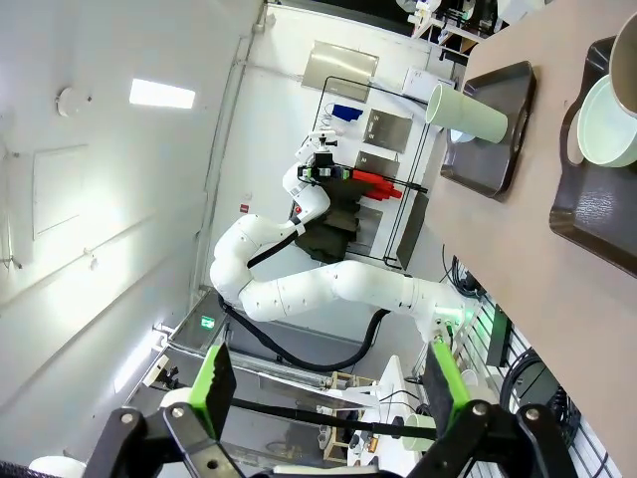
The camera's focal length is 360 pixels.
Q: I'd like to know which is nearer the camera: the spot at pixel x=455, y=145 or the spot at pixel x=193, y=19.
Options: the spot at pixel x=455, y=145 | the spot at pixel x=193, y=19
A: the spot at pixel x=455, y=145
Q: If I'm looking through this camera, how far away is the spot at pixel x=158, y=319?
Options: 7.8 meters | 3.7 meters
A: 3.7 meters
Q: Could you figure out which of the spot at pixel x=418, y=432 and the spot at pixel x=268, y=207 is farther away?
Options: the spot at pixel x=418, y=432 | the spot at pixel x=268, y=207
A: the spot at pixel x=268, y=207
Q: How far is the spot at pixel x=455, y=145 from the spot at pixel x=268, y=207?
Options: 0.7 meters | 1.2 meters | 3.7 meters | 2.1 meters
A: 3.7 meters
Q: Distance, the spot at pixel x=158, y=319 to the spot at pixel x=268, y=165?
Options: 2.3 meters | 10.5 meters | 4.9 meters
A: 2.3 meters
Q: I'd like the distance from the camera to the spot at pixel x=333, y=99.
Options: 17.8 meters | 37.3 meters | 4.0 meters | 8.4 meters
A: 4.0 meters
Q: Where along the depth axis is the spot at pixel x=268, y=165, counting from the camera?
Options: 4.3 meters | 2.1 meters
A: 4.3 meters
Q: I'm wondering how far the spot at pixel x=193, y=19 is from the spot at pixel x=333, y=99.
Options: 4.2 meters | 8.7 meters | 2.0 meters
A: 2.0 meters
